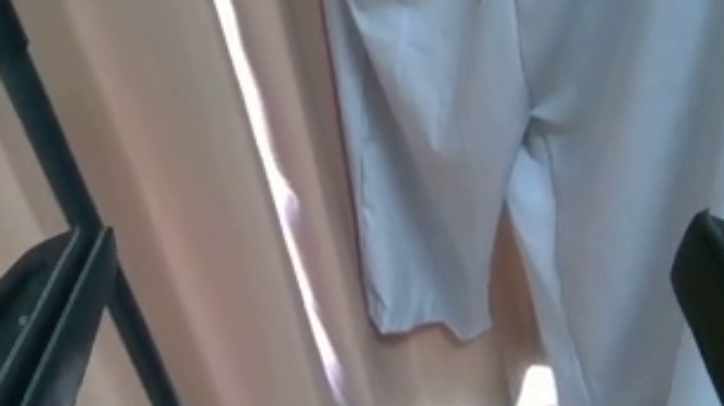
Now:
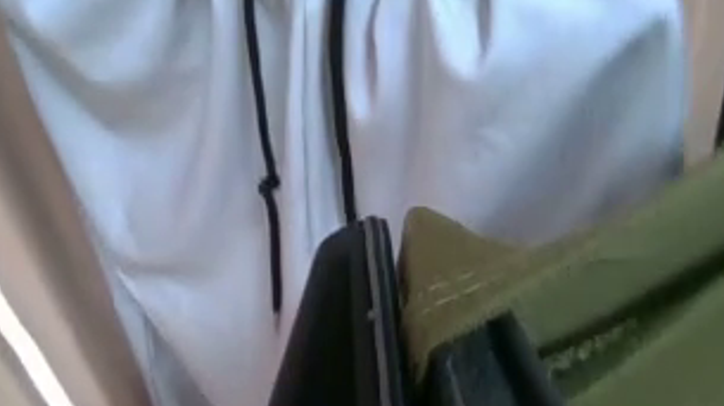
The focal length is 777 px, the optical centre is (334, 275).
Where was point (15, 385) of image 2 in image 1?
[242, 127]
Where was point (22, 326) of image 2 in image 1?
[255, 68]
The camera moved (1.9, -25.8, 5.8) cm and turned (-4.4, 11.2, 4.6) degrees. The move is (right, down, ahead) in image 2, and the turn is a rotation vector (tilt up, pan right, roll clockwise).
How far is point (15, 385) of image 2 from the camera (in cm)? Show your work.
In image 1: (242, 127)
Lens distortion: small
Corrected for the turn = (242, 127) rotated by (4.4, -11.2, -4.6) degrees = (64, 70)
Shift in y = 70 - 385 = -315 px
Pixels from centre = 70 - 275 = -205 px
Depth = (focal length * move down - pixels from centre * move ahead) / shift = (777 * (-25.8) - (-205) * 5.8) / (-315) = (-20046.6 - (-1189)) / (-315) = -18857.6 / (-315) = 59.9 cm
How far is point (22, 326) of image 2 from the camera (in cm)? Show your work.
In image 1: (255, 68)
Lens distortion: small
Corrected for the turn = (255, 68) rotated by (4.4, -11.2, -4.6) degrees = (72, 6)
Shift in y = 6 - 326 = -320 px
Pixels from centre = 6 - 275 = -269 px
Depth = (focal length * move down - pixels from centre * move ahead) / shift = (777 * (-25.8) - (-269) * 5.8) / (-320) = (-20046.6 - (-1560.2)) / (-320) = -18486.4 / (-320) = 57.8 cm
